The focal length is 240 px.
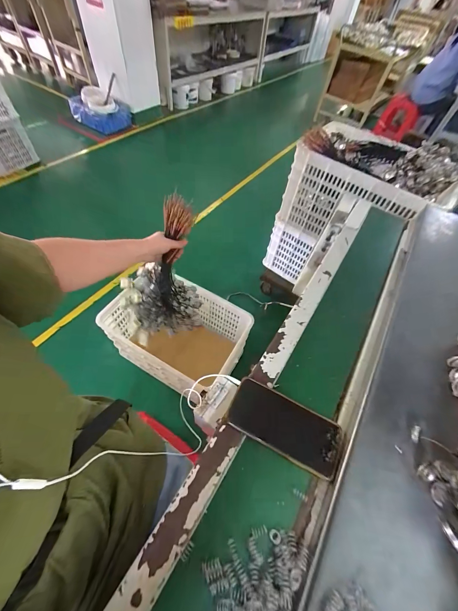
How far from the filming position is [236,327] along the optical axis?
107.3cm

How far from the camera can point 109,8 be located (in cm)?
116.9

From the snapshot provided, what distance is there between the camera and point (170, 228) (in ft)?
1.94

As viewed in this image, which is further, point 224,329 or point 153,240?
point 224,329

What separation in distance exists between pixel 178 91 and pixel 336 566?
298.2 centimetres

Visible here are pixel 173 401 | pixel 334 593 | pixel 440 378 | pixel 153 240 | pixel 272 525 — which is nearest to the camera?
pixel 334 593

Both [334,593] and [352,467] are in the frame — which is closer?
[334,593]

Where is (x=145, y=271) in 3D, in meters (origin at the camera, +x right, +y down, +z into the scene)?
(-0.254, -0.104, 0.723)

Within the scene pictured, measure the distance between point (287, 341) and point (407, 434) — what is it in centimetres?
21.4

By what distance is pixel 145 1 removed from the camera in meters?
1.04

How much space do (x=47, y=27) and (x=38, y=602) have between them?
286.1cm

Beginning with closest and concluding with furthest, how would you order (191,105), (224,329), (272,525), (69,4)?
(272,525), (224,329), (69,4), (191,105)

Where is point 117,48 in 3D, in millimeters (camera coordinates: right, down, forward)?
(-632, -1464, 1351)

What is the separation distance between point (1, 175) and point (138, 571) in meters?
2.16

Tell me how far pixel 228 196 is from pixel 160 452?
173.5cm

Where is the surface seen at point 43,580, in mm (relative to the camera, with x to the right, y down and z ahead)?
(-185, 275, 237)

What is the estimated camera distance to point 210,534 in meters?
0.29

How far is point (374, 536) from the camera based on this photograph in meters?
0.27

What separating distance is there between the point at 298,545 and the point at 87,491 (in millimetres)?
261

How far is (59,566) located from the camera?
24.6cm

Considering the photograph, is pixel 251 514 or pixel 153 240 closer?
pixel 251 514

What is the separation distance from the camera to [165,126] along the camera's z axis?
2.05m

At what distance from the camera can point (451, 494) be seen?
0.955 feet
